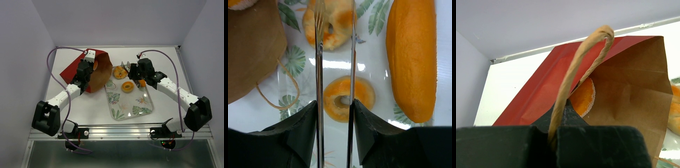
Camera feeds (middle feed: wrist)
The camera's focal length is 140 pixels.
Query: The long loaf seen at (411, 56) closer than 19 cm to the fingertips? True or false?
Result: true
